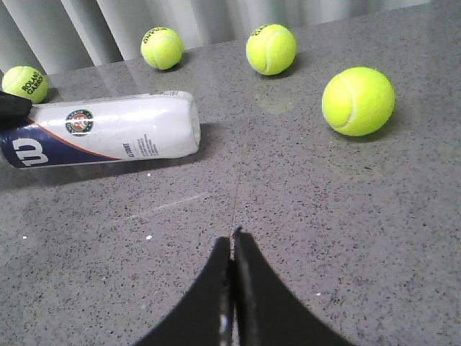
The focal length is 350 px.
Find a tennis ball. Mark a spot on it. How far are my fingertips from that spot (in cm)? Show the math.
Where the fingertips would meet: pixel (237, 262), depth ≈ 11.7 cm
Tennis ball: pixel (359, 96), depth ≈ 32.6 cm
Forward = object depth − fingertip depth = 32.6 − 11.7 = 20.9 cm
Right of the fingertips ≈ 11.6 cm
Down from the fingertips ≈ -9.4 cm
Distance = √(forward² + right² + down²) = √(20.9² + 11.6² + (-9.4)²) = 25.7 cm
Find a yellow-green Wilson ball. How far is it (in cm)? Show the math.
Position in the image: (162, 47)
Opposite edges: (142, 41), (182, 54)
Apparent size = √((182 − 142)² + (54 − 41)²) = 42 px
Real size ≈ 6.5 cm
Depth = focal length × real size / apparent size = 350 × 6.5 / 42 = 54.2 cm
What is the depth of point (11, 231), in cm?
38.3
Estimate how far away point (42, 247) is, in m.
0.35
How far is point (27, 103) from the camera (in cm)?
37.1
